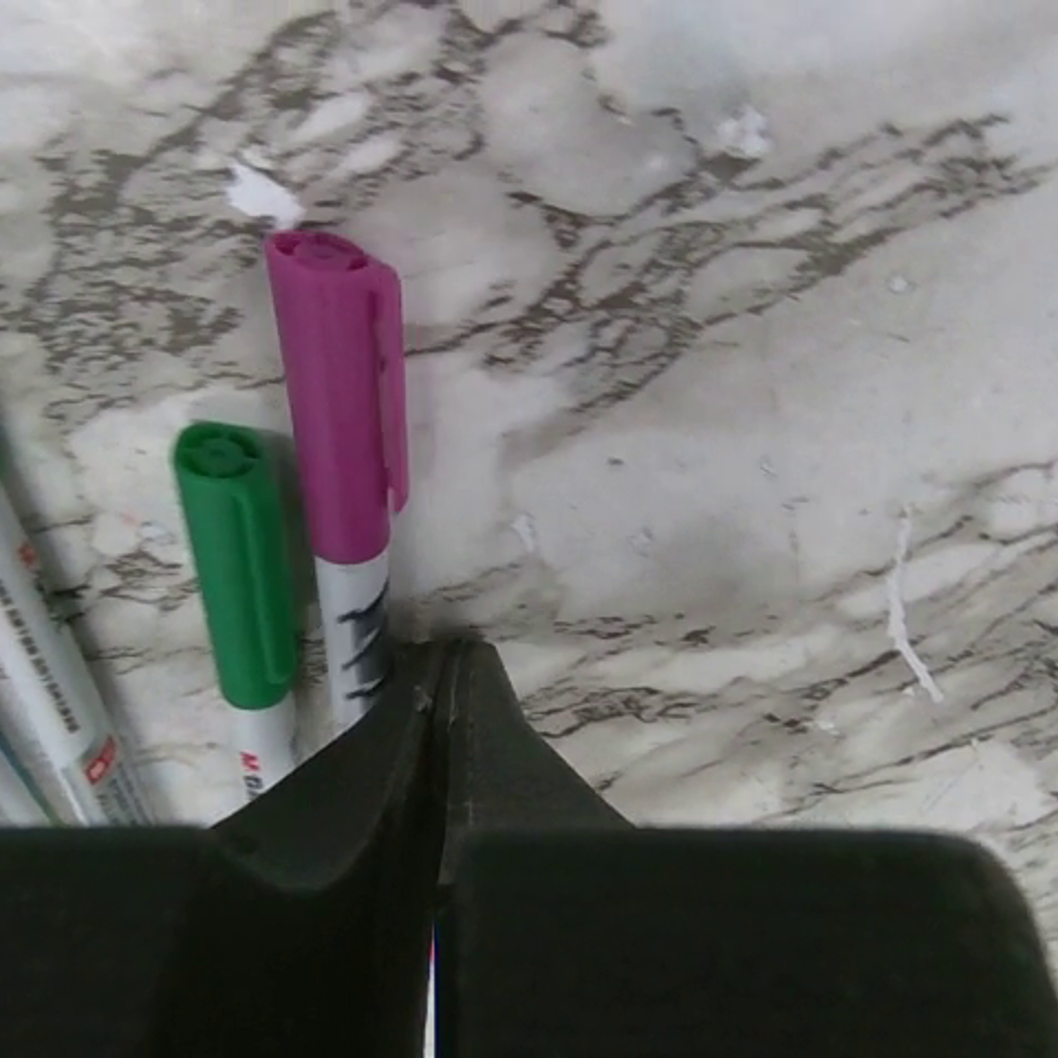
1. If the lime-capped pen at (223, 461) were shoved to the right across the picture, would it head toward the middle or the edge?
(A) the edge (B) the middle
B
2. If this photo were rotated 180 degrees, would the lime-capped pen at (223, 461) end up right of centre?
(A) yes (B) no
A
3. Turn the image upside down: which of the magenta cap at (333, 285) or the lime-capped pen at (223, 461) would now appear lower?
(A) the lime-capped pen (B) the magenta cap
B
